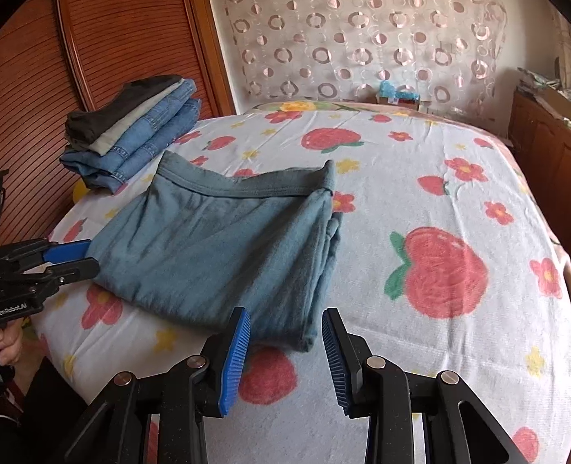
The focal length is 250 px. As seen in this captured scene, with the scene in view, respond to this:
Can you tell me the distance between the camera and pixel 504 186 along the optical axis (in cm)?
22.4

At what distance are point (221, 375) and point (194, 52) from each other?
149.8 centimetres

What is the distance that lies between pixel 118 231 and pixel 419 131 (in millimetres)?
396

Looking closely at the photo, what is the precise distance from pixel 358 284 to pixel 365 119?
11.64 inches

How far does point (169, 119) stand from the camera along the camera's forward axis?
0.437 m

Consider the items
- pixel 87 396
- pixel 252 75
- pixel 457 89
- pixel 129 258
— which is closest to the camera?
pixel 87 396

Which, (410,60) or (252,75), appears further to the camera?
(252,75)

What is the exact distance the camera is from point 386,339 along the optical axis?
13.6 centimetres

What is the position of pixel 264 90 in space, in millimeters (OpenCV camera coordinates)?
(-187, -1297, 2188)

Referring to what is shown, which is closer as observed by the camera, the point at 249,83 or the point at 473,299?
the point at 473,299

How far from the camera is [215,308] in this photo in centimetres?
15.6

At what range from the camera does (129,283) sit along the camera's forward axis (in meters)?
0.184

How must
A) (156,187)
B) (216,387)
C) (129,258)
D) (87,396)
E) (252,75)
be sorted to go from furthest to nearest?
(252,75) > (156,187) > (129,258) > (87,396) > (216,387)

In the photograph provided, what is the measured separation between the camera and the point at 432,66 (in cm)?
149.9

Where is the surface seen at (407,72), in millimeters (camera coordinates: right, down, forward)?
(927, -1251, 1627)

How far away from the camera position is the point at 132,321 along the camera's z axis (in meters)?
0.164

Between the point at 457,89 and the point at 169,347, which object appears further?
the point at 457,89

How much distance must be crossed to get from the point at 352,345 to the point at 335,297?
7.5cm

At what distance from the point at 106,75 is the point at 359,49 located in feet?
5.765

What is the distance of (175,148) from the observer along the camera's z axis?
0.415 m

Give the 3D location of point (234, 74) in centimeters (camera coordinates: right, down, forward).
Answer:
(-46.1, -148.7, 215.8)

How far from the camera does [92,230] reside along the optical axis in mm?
293

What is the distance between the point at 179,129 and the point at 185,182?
24.4cm
